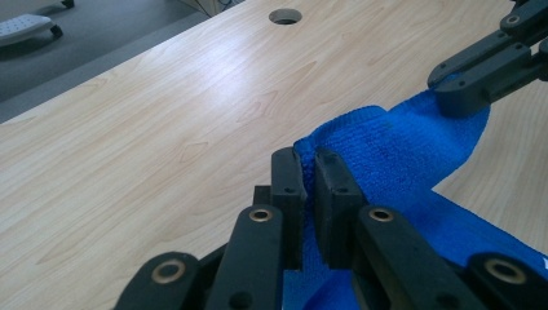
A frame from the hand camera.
1. Depth to the blue towel at (393, 137), please.
~123 millimeters
2. From where the camera sits, does pixel (388, 187) lie nearer than pixel (206, 16)?
yes
3. Which one is farther, camera-wise: pixel (365, 215) or pixel (180, 16)?
pixel (180, 16)
4. Give an estimate of the distance between pixel (180, 16) and the blue towel at (393, 137).
~1788 millimeters
5. Please tell me the depth of pixel (362, 97) as seen from the camera.
~303 millimeters
